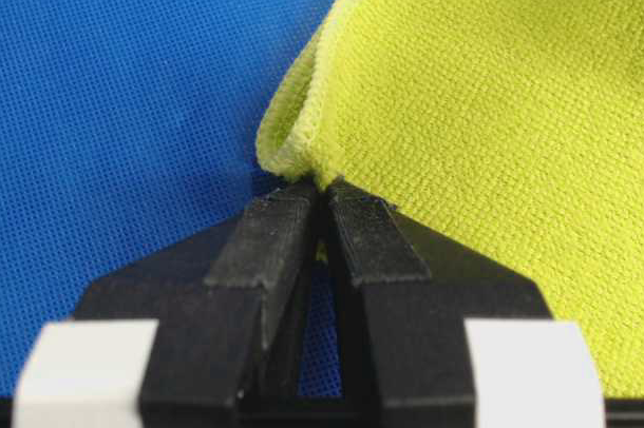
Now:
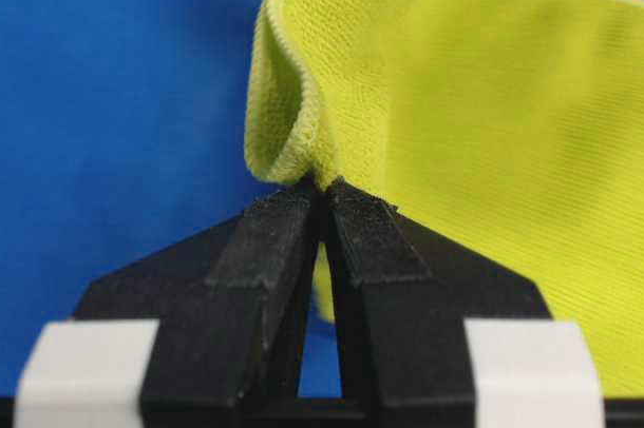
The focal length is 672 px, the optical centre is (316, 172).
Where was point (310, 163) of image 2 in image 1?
moved
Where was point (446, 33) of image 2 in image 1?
out of view
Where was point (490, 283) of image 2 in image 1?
on the gripper
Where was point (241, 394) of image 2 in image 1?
on the gripper
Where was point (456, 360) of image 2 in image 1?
on the gripper
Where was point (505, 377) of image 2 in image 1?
on the gripper
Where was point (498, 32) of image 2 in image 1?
out of view
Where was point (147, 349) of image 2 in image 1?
on the gripper
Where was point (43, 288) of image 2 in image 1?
hidden
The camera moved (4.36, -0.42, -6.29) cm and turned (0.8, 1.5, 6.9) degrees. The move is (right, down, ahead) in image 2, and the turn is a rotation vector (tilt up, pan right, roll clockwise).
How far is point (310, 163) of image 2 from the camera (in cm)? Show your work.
Match in image 1: it moved, so can't triangulate
Depth by eye ≈ 14.4 cm
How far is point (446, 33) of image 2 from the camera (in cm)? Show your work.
Match in image 1: out of view, so can't triangulate
Depth by eye ≈ 22.8 cm
